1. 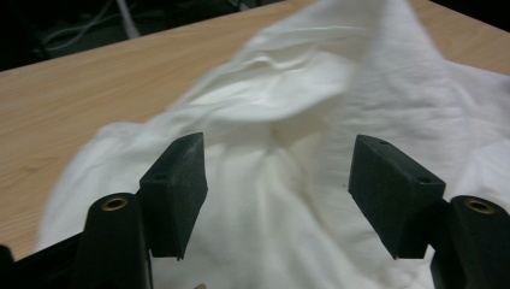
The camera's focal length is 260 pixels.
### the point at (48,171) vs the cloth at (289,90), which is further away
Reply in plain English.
The cloth at (289,90) is further away.

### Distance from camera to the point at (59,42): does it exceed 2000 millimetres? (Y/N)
N

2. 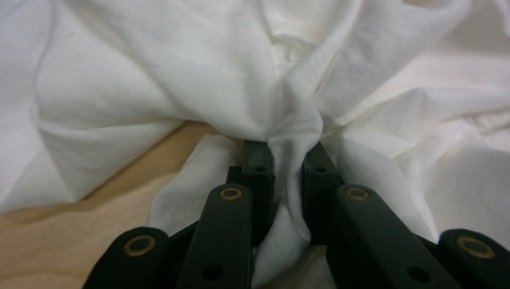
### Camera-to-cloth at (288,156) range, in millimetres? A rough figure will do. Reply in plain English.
91 millimetres, roughly.

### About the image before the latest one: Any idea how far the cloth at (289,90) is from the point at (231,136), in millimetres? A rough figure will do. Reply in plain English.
Close to 98 millimetres.

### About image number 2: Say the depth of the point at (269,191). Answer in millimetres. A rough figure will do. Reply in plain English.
81 millimetres, roughly.

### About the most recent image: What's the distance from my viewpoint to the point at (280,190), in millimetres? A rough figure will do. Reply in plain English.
That's 88 millimetres.

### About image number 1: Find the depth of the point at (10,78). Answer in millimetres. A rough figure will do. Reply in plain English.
335 millimetres.

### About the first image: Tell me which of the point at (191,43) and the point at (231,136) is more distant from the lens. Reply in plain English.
I think the point at (191,43).

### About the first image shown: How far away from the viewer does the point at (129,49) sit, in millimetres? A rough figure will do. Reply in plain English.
Roughly 378 millimetres.

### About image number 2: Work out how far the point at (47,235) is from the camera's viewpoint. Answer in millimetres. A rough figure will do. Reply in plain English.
About 89 millimetres from the camera.

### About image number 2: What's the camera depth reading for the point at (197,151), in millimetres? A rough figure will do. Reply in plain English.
Its depth is about 108 millimetres.

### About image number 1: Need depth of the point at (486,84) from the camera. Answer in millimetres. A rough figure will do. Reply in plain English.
Roughly 323 millimetres.

